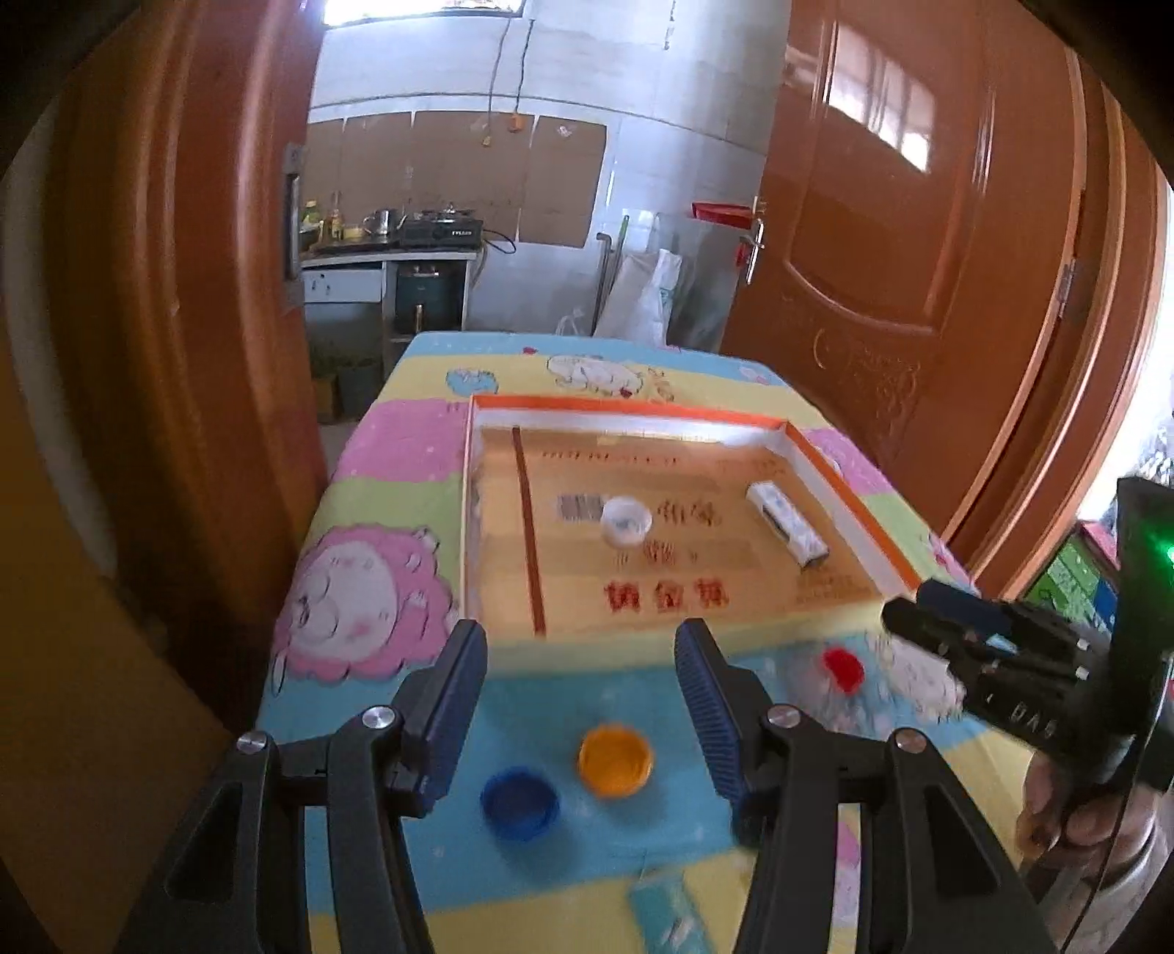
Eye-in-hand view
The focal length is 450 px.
Between the cartoon sheep cloth near (x=368, y=604) and the white plastic bottle cap, which is at greater depth? The white plastic bottle cap.
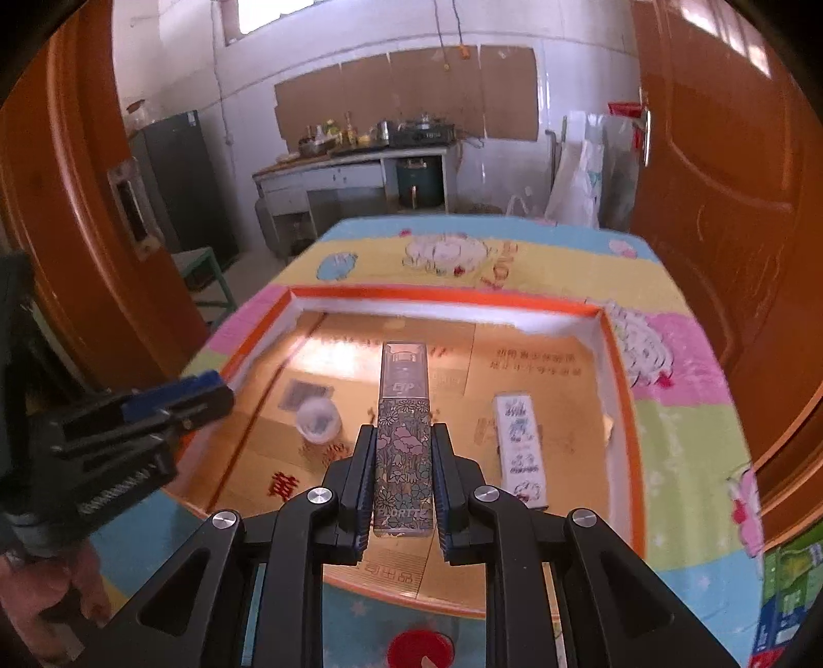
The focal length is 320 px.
Between the cartoon sheep cloth near (x=441, y=254) and the floral lip-product box near (x=404, y=511), which is at greater depth? The cartoon sheep cloth.
